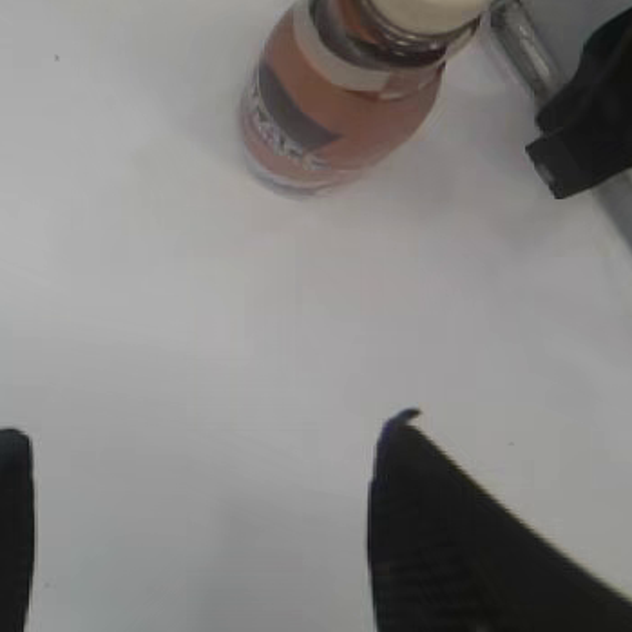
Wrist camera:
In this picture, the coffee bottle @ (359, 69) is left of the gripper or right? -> right
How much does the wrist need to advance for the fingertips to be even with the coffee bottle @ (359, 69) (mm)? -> 141
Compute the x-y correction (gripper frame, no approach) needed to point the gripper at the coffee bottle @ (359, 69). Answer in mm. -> right by 43; up by 34
